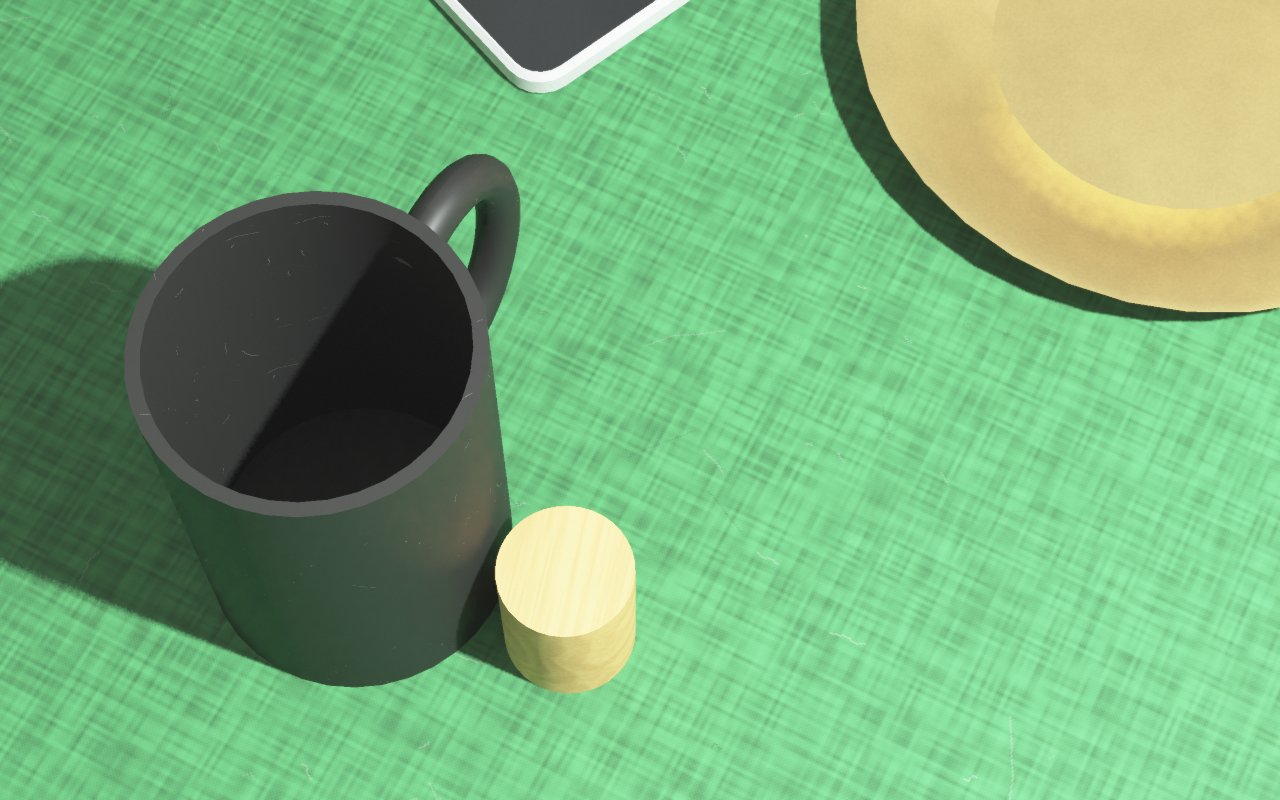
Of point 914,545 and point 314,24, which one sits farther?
point 314,24

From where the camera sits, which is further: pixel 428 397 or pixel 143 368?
pixel 428 397

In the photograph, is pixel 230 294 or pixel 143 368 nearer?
pixel 143 368

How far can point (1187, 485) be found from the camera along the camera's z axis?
0.556 meters

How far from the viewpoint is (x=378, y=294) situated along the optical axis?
0.505 m

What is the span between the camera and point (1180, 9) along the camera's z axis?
0.607m

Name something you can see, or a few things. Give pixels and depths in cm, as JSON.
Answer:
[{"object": "mug", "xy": [331, 405], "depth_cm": 55.6}]

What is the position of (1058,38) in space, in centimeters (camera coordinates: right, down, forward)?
(10.6, -9.1, 60.4)

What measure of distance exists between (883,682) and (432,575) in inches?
4.32

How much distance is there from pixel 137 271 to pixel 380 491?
0.159m

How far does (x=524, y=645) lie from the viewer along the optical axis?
1.687 ft

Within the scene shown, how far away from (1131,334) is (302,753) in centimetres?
21.8

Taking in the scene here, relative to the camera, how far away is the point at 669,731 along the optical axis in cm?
53.0

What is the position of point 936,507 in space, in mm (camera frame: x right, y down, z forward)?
(69, 25, 553)

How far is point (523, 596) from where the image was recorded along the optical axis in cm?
50.4

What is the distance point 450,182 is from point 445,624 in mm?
98

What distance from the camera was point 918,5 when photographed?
23.51 inches

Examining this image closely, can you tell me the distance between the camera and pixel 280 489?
0.551 m
